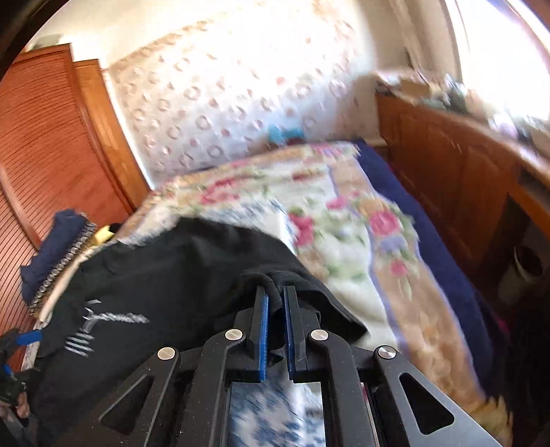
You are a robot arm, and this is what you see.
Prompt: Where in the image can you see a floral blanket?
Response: <348, 226>

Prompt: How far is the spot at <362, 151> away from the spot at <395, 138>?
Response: Approx. 62 centimetres.

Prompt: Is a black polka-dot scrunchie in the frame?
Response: No.

